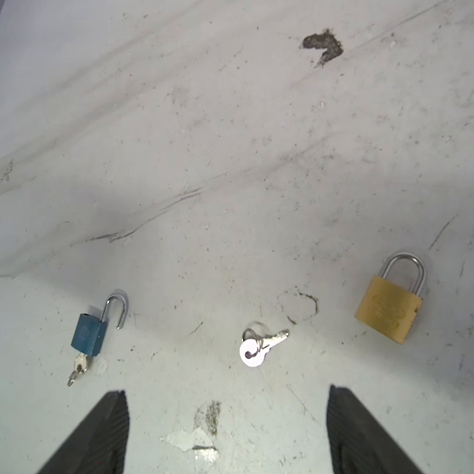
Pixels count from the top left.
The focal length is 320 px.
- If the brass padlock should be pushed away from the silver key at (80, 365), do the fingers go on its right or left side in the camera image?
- left
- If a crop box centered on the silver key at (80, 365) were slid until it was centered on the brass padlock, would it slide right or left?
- right
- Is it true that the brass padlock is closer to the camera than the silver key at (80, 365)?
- yes
